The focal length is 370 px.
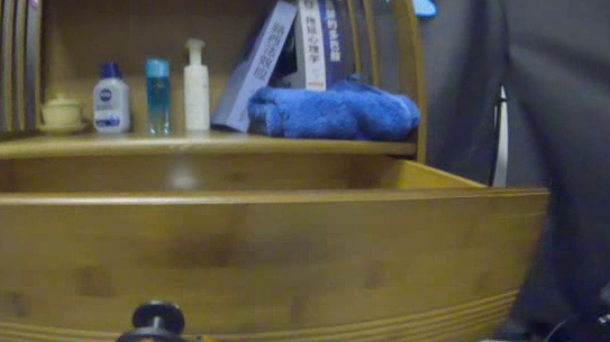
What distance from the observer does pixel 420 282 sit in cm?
19.0

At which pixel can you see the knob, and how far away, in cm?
(158, 316), 13.7 cm

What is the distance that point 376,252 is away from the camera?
17.8 cm

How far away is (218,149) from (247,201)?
196 mm

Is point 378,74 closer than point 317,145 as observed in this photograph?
No

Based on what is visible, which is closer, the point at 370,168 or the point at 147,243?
the point at 147,243

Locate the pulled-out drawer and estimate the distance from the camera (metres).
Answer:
(182, 261), 0.150 metres

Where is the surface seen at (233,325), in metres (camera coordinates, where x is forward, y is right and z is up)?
(0.163, -0.031, -0.087)

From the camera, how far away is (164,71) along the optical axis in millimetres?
569

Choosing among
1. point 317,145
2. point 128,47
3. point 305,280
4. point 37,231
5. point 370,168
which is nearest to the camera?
point 37,231

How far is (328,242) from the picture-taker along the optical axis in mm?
168

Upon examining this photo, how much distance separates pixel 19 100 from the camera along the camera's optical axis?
46.1 cm

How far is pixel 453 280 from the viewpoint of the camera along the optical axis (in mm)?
198

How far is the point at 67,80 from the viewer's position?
579mm

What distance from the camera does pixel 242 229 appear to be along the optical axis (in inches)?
6.10

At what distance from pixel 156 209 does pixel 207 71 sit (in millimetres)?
531

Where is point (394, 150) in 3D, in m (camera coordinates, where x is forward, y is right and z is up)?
(0.406, 0.102, 0.027)

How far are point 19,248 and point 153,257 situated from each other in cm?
6.5

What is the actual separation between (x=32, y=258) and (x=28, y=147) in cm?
22.5

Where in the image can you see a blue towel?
(334, 111)

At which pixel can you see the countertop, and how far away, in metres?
(176, 146), 0.327 metres
